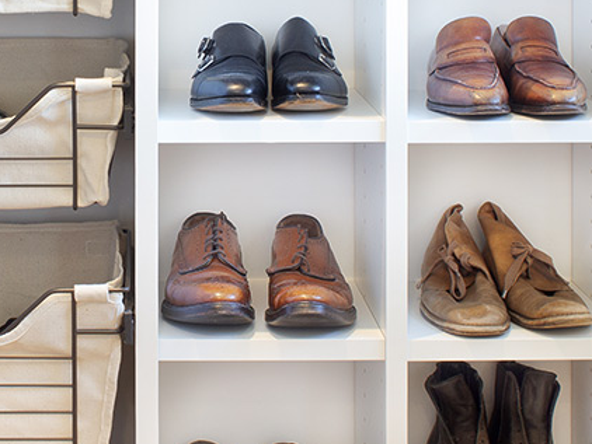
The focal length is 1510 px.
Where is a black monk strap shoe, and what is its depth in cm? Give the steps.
Pixel: (305, 70)
Opposite edges: (289, 18), (319, 108)
Size in pixels = √((319 − 289)² + (108 − 18)²) = 95 px
Real size ≈ 12.9 cm
Distance from the camera = focal length × real size ÷ size in pixels = 1510 × 12.9 ÷ 95 = 205.0 cm
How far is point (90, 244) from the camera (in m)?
2.226
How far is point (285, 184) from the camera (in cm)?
226.8
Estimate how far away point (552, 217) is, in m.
2.259
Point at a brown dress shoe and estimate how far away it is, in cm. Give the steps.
Pixel: (459, 283)
Opposite edges: (439, 219), (476, 336)
Size in pixels = √((476 − 439)² + (336 − 219)²) = 123 px
Real size ≈ 17.0 cm
Distance from the camera = focal length × real size ÷ size in pixels = 1510 × 17.0 ÷ 123 = 208.7 cm
